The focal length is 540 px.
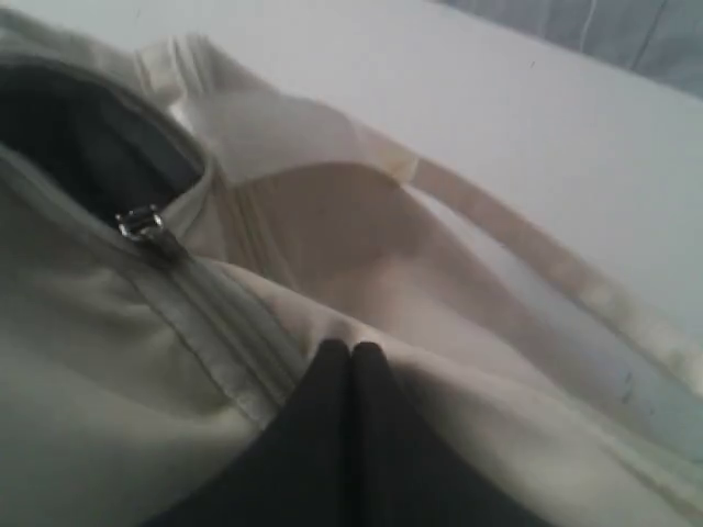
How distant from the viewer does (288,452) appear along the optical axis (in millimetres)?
75

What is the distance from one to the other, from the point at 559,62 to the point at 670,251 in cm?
16.0

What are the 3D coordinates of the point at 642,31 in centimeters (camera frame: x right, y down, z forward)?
(21.5, -15.4, 40.3)

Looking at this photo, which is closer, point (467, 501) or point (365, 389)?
point (467, 501)

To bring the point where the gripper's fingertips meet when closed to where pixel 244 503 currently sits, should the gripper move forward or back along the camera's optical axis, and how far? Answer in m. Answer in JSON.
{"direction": "back", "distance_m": 0.059}

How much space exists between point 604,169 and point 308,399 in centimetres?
27.1

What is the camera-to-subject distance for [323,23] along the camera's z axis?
1.379ft

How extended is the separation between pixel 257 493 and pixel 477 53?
1.211ft

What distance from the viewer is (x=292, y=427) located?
0.082 m

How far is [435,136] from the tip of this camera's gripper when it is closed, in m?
0.241

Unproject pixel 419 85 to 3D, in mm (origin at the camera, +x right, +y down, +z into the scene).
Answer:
(46, -104, 366)

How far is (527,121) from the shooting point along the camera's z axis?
1.101 ft

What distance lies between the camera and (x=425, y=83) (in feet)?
1.201

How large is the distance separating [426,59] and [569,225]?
0.165m

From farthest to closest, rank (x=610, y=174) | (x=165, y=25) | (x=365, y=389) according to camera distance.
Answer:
(x=165, y=25)
(x=610, y=174)
(x=365, y=389)

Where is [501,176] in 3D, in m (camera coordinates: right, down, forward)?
(0.086, -0.036, 0.310)

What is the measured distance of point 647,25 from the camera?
0.398m

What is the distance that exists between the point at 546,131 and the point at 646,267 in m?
0.104

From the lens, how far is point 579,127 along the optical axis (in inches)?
12.90

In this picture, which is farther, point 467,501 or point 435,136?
point 435,136

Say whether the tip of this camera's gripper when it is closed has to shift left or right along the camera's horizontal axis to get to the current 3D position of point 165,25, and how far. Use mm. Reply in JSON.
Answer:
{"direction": "left", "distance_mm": 147}

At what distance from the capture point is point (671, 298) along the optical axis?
25.6 cm

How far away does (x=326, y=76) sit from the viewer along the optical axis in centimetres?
38.1

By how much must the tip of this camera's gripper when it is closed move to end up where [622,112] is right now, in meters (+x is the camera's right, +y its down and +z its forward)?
(0.166, -0.109, 0.212)

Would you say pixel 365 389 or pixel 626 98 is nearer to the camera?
pixel 365 389

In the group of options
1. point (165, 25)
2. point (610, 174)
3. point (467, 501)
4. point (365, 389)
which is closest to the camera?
point (467, 501)

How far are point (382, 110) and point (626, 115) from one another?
148 mm
